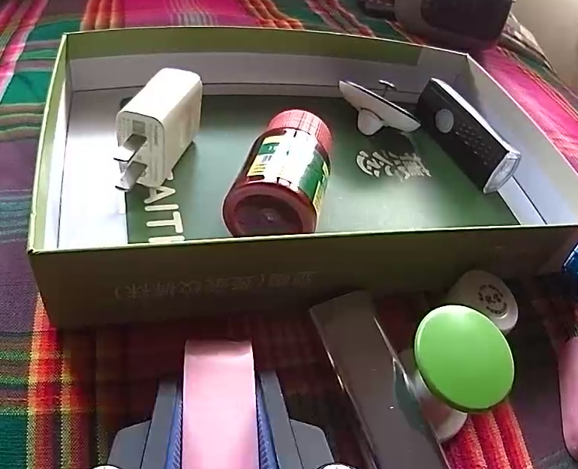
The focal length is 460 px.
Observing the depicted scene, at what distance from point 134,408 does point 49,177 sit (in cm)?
8.1

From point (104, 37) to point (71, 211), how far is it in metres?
0.100

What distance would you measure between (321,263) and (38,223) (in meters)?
0.083

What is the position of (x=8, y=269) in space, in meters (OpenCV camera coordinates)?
(-0.097, 0.011, 0.139)

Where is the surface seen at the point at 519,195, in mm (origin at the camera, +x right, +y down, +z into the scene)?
(131, -23, 238)

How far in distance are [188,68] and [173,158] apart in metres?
0.076

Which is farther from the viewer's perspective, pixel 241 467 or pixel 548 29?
pixel 548 29

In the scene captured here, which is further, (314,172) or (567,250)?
(567,250)

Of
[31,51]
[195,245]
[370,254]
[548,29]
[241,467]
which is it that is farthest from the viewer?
[548,29]

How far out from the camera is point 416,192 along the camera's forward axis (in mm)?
213

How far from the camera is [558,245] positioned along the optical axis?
0.180m

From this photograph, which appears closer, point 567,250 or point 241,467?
point 241,467

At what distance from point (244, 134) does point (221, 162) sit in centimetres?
2.6

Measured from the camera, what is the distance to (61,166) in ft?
0.557

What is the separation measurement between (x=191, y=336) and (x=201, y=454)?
4.9cm

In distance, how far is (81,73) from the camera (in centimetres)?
21.0

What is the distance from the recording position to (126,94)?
0.219m

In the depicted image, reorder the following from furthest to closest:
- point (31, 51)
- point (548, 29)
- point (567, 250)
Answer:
1. point (548, 29)
2. point (31, 51)
3. point (567, 250)

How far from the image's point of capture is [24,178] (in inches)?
6.70

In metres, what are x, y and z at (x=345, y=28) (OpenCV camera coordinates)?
(0.053, -0.174, 0.364)

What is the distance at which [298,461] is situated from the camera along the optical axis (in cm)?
8.3

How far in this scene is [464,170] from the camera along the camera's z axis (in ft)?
0.772

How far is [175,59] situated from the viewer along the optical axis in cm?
22.2
